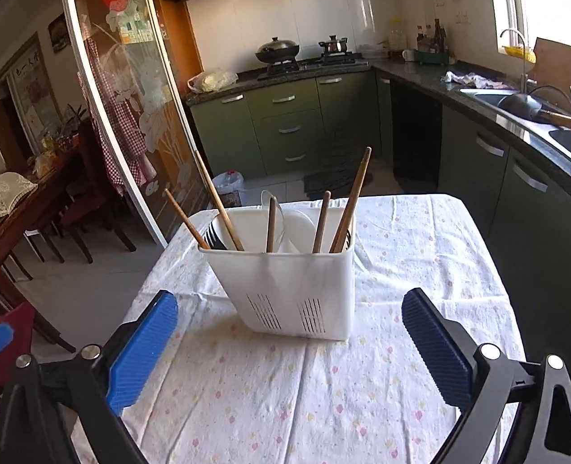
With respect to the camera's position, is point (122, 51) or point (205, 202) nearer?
point (122, 51)

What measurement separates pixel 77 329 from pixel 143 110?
1386mm

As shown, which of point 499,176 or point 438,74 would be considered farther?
point 438,74

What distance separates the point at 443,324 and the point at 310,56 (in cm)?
236.4

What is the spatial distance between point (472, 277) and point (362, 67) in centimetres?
165.0

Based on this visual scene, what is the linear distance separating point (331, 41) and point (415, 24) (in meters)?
0.702

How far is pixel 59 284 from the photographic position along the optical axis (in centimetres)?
169.1

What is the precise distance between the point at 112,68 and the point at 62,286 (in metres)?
1.722

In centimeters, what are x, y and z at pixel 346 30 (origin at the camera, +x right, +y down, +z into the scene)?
(49.5, -162.8, 177.9)

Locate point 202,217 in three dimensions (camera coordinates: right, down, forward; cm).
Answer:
(-18.6, -3.1, 60.6)

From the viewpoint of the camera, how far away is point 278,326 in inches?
12.64

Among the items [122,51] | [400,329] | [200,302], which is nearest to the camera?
[400,329]

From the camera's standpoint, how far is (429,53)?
1.314 metres

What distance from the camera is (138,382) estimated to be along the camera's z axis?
7.5cm

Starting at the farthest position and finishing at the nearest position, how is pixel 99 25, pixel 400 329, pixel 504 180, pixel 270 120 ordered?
pixel 270 120 > pixel 99 25 > pixel 504 180 > pixel 400 329

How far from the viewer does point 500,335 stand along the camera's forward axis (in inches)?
9.94

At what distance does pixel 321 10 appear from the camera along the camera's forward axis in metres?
1.679

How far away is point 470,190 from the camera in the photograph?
2.574 ft

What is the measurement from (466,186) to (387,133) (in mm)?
984

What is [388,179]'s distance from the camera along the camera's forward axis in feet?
5.986

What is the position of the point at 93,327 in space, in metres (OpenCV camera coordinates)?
(-1.156, 0.595, 1.309)

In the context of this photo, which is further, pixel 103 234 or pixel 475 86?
pixel 103 234

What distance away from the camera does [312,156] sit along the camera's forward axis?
6.468ft
